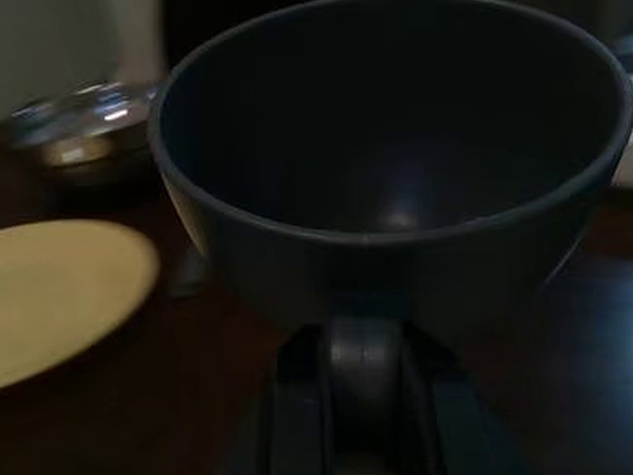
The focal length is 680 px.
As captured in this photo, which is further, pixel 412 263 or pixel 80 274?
pixel 80 274

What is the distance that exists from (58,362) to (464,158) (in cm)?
25.8

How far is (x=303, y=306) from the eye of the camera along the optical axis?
0.12m

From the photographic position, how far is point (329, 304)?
114mm

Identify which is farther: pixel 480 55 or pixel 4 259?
pixel 4 259

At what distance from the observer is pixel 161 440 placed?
30.3 cm

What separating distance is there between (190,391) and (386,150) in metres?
0.20

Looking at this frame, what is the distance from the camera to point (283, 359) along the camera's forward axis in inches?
3.65

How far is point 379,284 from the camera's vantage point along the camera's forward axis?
0.11m

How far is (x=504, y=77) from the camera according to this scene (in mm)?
152

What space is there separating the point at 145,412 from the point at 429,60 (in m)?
0.23

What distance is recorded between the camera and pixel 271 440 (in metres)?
0.08

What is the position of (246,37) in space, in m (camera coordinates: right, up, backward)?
(-0.016, 0.044, -0.150)

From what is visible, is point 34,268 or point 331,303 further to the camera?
point 34,268

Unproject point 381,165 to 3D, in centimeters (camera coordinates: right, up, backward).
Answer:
(1.7, 1.9, -17.7)

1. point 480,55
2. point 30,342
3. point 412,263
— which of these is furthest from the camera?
point 30,342

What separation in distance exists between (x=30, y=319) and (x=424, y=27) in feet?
1.09

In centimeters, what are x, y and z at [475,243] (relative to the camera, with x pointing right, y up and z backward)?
(2.4, -0.1, -10.4)

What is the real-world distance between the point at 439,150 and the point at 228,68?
0.185 ft

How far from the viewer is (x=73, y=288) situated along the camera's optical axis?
16.79 inches

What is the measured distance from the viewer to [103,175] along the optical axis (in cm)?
53.6

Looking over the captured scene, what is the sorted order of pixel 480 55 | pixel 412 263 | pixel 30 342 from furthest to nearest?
1. pixel 30 342
2. pixel 480 55
3. pixel 412 263
